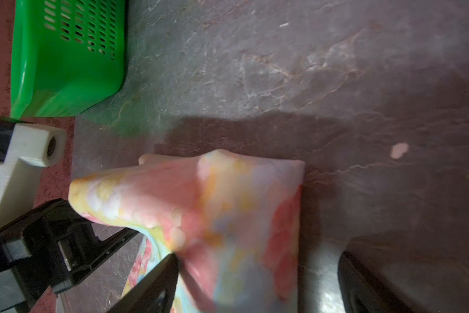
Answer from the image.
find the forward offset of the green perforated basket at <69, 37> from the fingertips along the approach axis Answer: Roughly 18.9 centimeters.
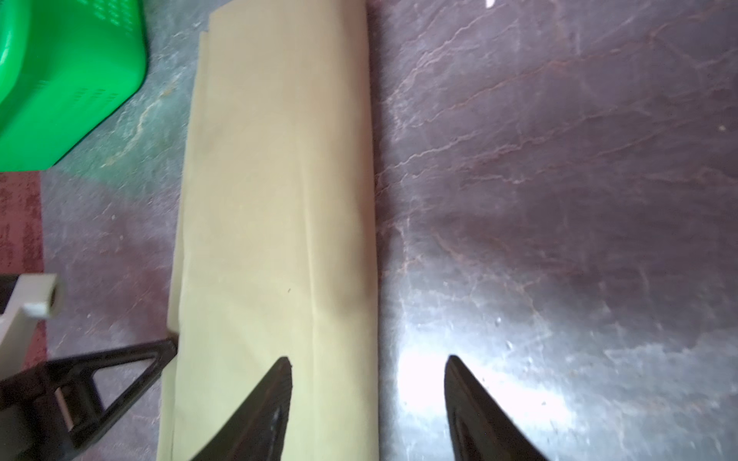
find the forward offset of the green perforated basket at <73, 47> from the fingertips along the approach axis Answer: Roughly 20.4 centimeters.
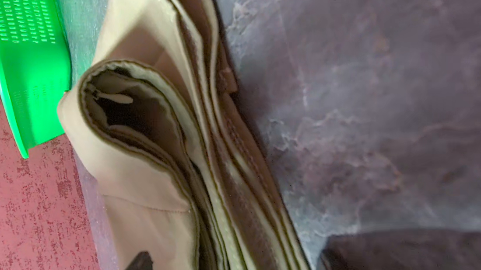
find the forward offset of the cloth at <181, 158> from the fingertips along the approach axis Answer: Roughly 4.1 centimeters.
